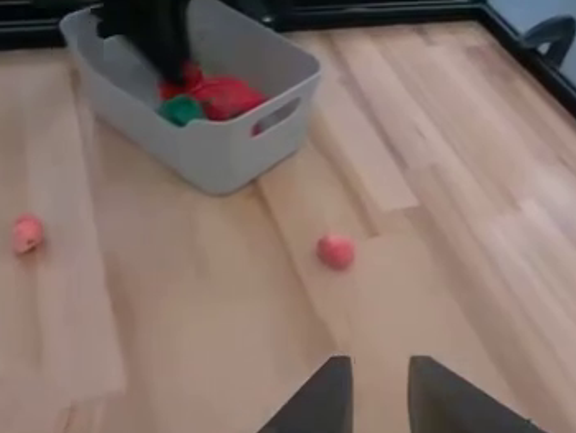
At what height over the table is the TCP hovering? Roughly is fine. 23 centimeters
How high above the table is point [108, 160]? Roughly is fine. 0 centimeters
